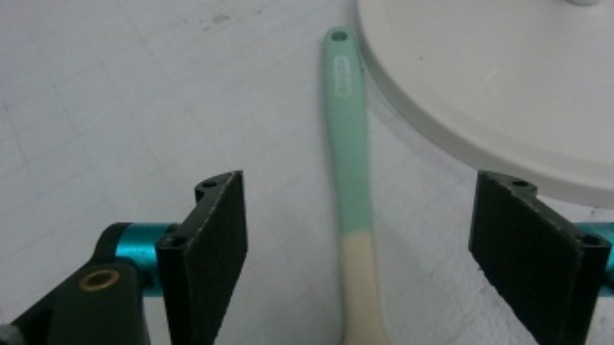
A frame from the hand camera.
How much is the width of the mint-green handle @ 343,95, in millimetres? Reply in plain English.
The mint-green handle @ 343,95 is approximately 16 millimetres in width.
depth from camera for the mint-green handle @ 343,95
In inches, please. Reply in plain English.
From where the picture was taken, the mint-green handle @ 343,95 is about 6.6 inches away.
